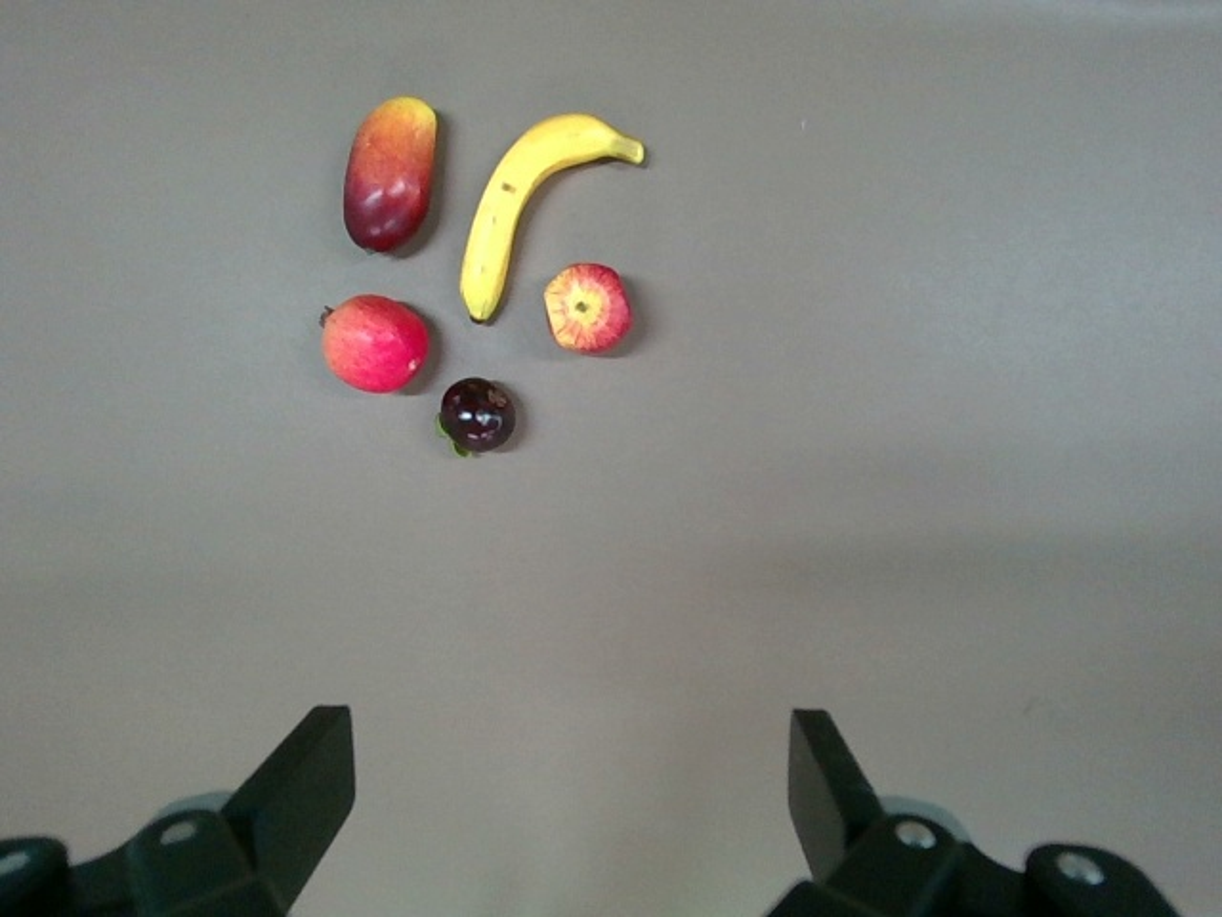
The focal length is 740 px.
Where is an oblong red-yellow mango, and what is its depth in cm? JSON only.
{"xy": [388, 172], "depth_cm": 56.2}
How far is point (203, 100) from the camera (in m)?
0.614
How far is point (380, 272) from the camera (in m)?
0.624
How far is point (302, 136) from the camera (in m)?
0.613
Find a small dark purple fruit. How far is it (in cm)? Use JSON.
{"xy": [476, 415], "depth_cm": 58.2}
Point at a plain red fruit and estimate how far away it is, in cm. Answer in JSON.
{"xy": [377, 342], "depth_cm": 56.6}
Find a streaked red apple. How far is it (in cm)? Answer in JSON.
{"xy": [587, 308], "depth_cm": 55.5}
